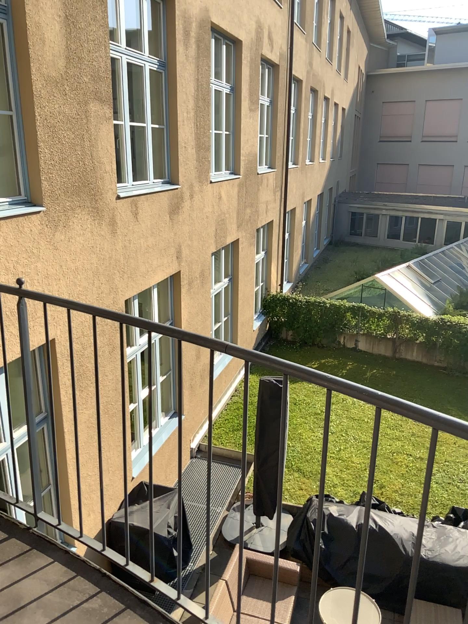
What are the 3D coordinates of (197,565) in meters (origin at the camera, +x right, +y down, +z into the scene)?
(-0.12, 0.82, 1.67)

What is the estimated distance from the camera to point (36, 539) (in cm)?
209

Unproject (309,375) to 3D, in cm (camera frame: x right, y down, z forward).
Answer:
(17, 15, 121)

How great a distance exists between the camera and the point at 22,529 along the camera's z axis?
214 centimetres

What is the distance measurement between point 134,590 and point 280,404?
3.36 ft

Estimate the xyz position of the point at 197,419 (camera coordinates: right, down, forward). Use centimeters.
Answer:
(-11, 32, 153)

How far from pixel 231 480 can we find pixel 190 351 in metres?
0.39

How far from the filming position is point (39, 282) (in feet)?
16.2

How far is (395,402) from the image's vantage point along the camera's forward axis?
3.48 feet

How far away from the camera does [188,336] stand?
5.02 ft

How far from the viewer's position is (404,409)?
102cm

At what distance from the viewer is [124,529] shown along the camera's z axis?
1.89 metres

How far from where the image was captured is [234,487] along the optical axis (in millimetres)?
1496

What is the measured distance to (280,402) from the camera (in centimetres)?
135
